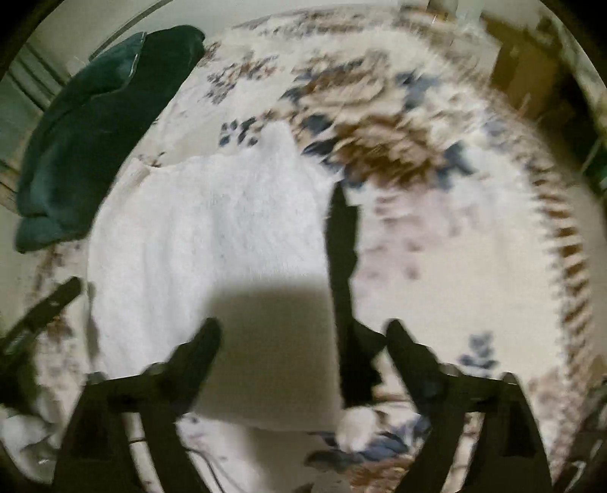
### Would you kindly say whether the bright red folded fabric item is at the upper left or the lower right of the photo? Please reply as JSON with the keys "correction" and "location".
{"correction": "The folded fabric item is dark teal, not bright red.", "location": "upper left"}

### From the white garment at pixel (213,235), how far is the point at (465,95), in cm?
roughly 40.1 cm

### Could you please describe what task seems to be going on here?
A gripper seems to be handling or folding a white garment laid out on a patterned cloth.

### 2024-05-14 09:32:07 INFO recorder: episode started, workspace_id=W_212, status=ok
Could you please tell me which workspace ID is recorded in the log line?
The recorded workspace ID is W_212.

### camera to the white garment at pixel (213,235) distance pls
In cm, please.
roughly 18.5 cm

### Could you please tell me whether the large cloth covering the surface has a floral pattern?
Yes, it has a floral pattern.

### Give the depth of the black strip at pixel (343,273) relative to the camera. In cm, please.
roughly 17.7 cm

